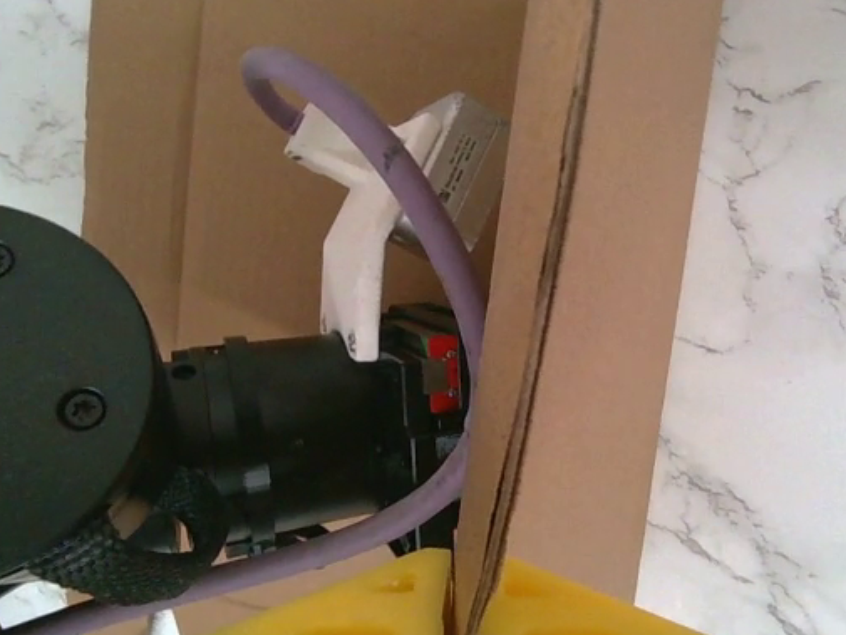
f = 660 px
### Move the end effector until it points at the brown cardboard paper box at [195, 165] — how far in each direction, sideways and vertical?
4.6in to the left / 0.7in up

### Tell me how much farther the gripper must advance to line up with the brown cardboard paper box.
about 8.6in

